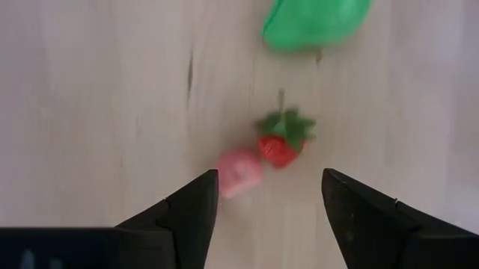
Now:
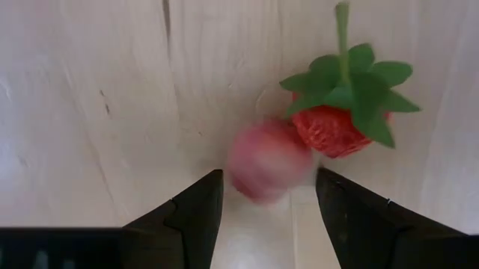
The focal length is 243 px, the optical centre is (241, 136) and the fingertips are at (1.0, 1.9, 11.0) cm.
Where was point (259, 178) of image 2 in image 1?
[235, 181]
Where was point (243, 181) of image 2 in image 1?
[227, 180]
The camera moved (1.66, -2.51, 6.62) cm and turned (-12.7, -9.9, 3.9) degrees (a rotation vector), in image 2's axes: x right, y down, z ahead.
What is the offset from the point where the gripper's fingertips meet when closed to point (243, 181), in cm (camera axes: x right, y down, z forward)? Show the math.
Match in image 1: (227, 180)
Lens distortion: small
With the camera's turn undone = (227, 180) rotated by (12.7, 9.9, -3.9) degrees = (270, 125)
Shift in y = 125 - 181 = -56 px
Pixels from centre = 125 - 136 = -11 px
Depth = (focal length * move down - pixels from centre * move ahead) / shift = (243 * (-2.51) - (-11) * 6.62) / (-56) = (-609.93 - (-72.82)) / (-56) = -537.11 / (-56) = 9.6 cm
Right of the camera = (x - centre x) * depth / focal length = (243 - 241) * 9.6 / 243 = 0.1 cm
Down from the camera = (y - centre y) * depth / focal length = (181 - 136) * 9.6 / 243 = 1.8 cm
From the fingertips = (right, down, depth) - fingertips = (0.1, 1.8, 9.6) - (1.0, 1.9, 11.0) = (-0.9, -0.1, -1.4) cm
Would closing now pinch that exact spot? yes
